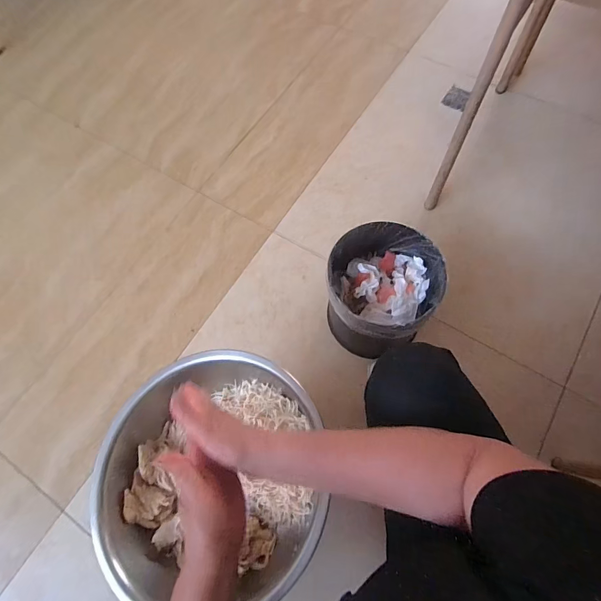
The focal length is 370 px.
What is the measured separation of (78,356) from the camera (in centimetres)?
94.1

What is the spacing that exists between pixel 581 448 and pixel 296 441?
72.7cm

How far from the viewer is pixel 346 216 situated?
1006mm

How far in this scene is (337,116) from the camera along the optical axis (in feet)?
3.893

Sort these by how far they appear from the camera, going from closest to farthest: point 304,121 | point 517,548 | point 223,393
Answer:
point 517,548, point 223,393, point 304,121

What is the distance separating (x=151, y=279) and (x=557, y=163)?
125.2 cm

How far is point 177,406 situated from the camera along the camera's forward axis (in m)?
0.385

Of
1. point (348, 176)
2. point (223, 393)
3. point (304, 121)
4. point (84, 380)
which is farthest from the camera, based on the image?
point (304, 121)

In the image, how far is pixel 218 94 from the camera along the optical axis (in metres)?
1.234

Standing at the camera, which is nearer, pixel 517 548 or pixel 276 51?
pixel 517 548

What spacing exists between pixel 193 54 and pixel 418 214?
100.9 cm

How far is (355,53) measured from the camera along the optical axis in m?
1.276

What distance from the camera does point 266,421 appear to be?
56.1 cm

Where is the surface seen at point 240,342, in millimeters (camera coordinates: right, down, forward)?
(-145, 102, 894)

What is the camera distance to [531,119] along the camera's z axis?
1166 mm

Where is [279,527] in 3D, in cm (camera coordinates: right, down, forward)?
(-3.1, 34.2, 55.3)

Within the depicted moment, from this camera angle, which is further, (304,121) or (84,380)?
(304,121)

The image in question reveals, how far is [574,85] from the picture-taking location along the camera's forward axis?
3.996 ft

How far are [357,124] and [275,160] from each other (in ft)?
0.977

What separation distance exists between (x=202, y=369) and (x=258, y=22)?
1374mm

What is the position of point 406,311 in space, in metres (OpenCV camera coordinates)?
(0.202, 0.022, 0.687)

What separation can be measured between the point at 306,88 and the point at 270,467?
123.7 cm

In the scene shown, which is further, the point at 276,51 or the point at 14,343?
the point at 276,51
